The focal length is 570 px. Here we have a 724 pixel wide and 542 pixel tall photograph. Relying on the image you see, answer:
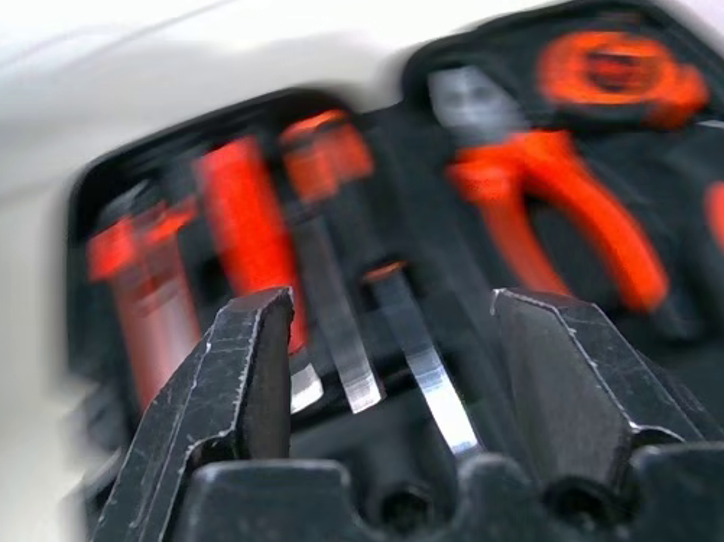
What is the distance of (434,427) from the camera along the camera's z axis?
0.554 ft

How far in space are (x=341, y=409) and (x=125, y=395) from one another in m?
0.07

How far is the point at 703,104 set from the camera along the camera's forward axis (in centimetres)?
21.9

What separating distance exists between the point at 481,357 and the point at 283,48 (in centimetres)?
20.0

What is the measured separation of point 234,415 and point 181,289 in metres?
0.15

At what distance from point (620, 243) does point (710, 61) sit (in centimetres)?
9.7

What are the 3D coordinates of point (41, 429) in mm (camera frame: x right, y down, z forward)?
(-115, 57, 199)

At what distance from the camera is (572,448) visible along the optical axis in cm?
7.4

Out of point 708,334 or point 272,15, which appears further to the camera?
point 272,15

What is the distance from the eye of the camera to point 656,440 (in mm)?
61

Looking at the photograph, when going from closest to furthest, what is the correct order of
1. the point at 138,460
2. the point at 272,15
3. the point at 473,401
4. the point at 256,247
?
the point at 138,460
the point at 473,401
the point at 256,247
the point at 272,15

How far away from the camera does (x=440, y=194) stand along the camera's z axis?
21.2 centimetres

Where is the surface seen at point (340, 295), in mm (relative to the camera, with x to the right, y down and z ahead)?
(-7, 9, 197)

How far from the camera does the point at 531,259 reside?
192 millimetres

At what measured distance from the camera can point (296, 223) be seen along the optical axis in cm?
21.3

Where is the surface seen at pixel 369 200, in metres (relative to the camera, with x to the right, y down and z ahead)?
(0.003, -0.026, 0.211)

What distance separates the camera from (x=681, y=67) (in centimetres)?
22.7

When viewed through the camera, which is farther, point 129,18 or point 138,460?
point 129,18

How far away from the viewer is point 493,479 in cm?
6.1

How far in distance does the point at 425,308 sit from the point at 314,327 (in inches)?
1.49

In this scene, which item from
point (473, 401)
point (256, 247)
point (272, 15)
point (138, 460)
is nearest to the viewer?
point (138, 460)

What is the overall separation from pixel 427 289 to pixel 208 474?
0.14 m

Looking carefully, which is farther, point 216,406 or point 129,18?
point 129,18
